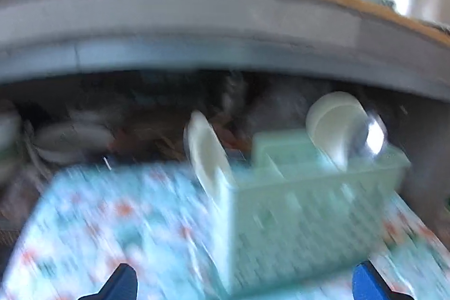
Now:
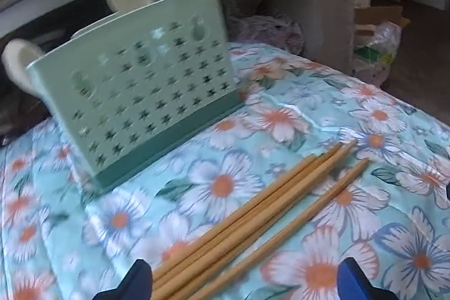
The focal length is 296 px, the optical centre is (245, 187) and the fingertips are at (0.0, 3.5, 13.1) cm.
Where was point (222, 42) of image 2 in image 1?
[382, 209]
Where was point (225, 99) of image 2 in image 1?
[356, 253]
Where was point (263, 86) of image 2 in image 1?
[389, 249]
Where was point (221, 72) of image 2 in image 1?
[365, 230]
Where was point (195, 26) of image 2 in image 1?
[373, 188]
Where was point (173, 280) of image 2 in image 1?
out of view
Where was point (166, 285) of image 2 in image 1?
out of view
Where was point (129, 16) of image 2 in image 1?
[337, 176]
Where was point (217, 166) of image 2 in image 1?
out of view
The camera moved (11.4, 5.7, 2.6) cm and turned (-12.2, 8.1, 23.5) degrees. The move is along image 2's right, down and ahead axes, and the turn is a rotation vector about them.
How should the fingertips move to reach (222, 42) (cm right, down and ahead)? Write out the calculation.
Same point in image 1: (382, 209)
Lens distortion: too large to triangulate
Depth ≈ 27.3 cm
Right of the camera ≈ -2.4 cm
Down from the camera ≈ -14.6 cm
Offset = (right, down, depth) - fingertips = (-2.4, -14.6, 27.3) - (0.0, 3.5, 13.1) = (-2.4, -18.1, 14.2) cm
Between the fingers? no
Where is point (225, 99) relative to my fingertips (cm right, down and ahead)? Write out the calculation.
Same point in image 1: (356, 253)
Lens distortion: too large to triangulate
Depth ≈ 31.2 cm
Right of the camera ≈ -2.2 cm
Down from the camera ≈ -9.6 cm
Offset = (right, down, depth) - fingertips = (-2.2, -9.6, 31.2) - (0.0, 3.5, 13.1) = (-2.2, -13.1, 18.1) cm
Between the fingers? no
